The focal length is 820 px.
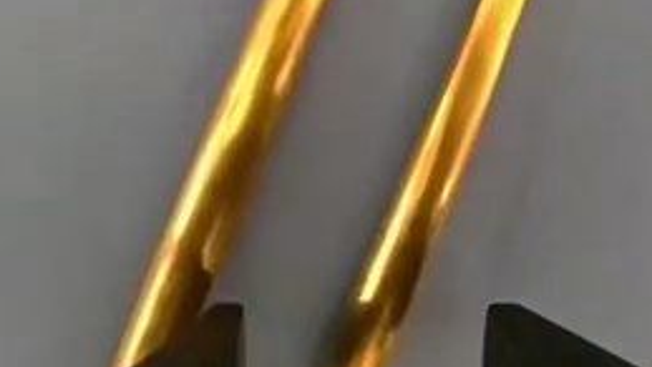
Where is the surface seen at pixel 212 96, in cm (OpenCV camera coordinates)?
(-1.5, -1.2, 11.0)

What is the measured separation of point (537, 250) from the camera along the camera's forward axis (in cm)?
11.8

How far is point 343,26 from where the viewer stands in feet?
0.36

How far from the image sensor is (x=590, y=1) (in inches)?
4.31

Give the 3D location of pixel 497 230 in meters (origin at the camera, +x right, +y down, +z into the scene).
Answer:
(0.024, 0.007, 0.117)

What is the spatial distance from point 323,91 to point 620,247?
0.159 feet

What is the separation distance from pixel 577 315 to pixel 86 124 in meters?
0.08

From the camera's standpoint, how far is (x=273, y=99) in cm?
11.0

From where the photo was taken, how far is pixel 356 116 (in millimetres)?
112

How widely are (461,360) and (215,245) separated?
0.04 meters

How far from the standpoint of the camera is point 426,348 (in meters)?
0.12

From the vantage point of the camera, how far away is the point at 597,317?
12.2cm

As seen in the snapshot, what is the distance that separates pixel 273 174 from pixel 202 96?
1.4 cm

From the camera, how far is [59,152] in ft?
0.36

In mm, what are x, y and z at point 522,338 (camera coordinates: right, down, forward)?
(22, 18, 94)

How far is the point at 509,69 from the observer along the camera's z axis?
11.1cm

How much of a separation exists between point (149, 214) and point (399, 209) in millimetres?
35

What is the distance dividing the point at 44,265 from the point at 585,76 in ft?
0.26
